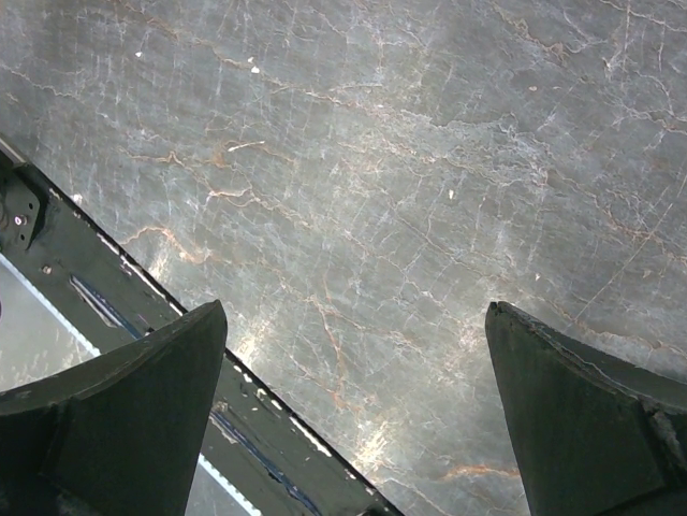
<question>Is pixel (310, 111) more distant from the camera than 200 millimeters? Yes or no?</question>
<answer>Yes.</answer>
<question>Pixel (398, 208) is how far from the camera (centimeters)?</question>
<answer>30.7</answer>
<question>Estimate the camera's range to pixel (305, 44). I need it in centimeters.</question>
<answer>30.7</answer>
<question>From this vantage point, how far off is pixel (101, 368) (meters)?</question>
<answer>0.092</answer>
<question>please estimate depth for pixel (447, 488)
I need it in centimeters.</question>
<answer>34.4</answer>
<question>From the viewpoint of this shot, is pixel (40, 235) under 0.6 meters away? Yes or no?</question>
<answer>Yes.</answer>
